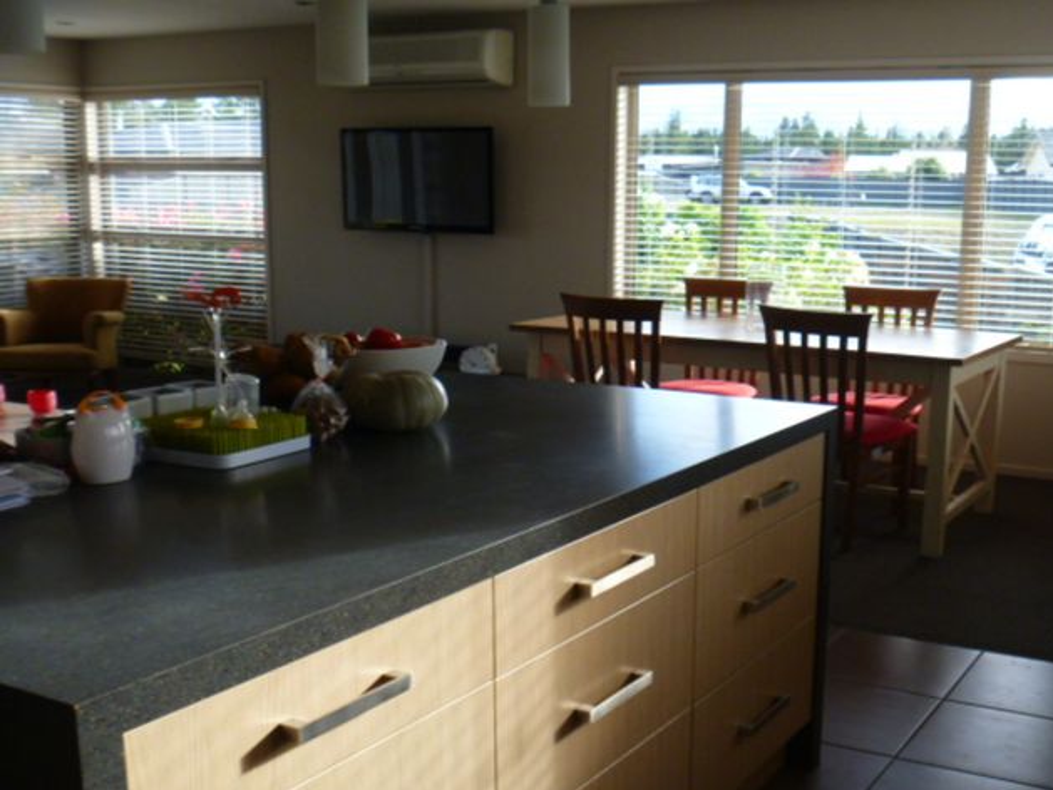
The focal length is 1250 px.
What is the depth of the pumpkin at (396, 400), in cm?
251.7
